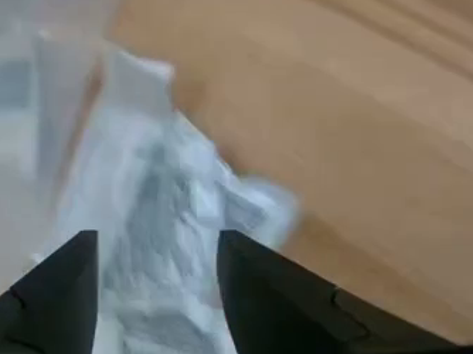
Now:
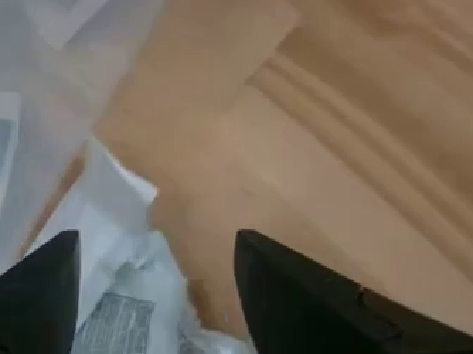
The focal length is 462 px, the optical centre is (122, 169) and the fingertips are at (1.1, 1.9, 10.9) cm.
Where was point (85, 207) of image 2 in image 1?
[111, 115]
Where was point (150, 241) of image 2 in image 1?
[175, 120]
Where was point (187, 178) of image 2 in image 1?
[199, 55]
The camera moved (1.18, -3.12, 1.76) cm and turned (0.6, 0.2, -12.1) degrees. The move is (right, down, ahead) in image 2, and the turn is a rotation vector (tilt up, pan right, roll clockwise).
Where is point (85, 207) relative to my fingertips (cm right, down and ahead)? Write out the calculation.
In image 1: (111, 115)
Lens distortion: small
Without the rotation = (111, 115) rotated by (-0.6, -0.2, 12.1) degrees = (120, 119)
Shift in y = 119 - 207 = -88 px
Pixels from centre = 119 - 169 = -50 px
Depth = (focal length * move down - pixels from centre * move ahead) / shift = (462 * (-3.12) - (-50) * 1.76) / (-88) = (-1441.44 - (-88)) / (-88) = -1353.44 / (-88) = 15.4 cm
Right of the camera = (x - centre x) * depth / focal length = (85 - 122) * 15.4 / 462 = -1.2 cm
Down from the camera = (y - centre y) * depth / focal length = (207 - 169) * 15.4 / 462 = 1.3 cm
Offset = (right, down, depth) - fingertips = (-1.2, 1.3, 15.4) - (1.1, 1.9, 10.9) = (-2.3, -0.6, 4.5) cm
If I closed now, would that point be between the fingertips? no
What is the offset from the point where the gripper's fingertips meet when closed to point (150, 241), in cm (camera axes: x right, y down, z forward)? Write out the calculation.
In image 1: (175, 120)
Lens distortion: small
Without the rotation = (175, 120) rotated by (-0.6, -0.2, 12.1) degrees = (182, 137)
Shift in y = 137 - 241 = -104 px
Pixels from centre = 137 - 169 = -32 px
Depth = (focal length * move down - pixels from centre * move ahead) / shift = (462 * (-3.12) - (-32) * 1.76) / (-104) = (-1441.44 - (-56.32)) / (-104) = -1385.12 / (-104) = 13.3 cm
Right of the camera = (x - centre x) * depth / focal length = (150 - 122) * 13.3 / 462 = 0.8 cm
Down from the camera = (y - centre y) * depth / focal length = (241 - 169) * 13.3 / 462 = 2.1 cm
Offset = (right, down, depth) - fingertips = (0.8, 2.1, 13.3) - (1.1, 1.9, 10.9) = (-0.3, 0.2, 2.4) cm
If I closed now, would that point be between the fingertips? no
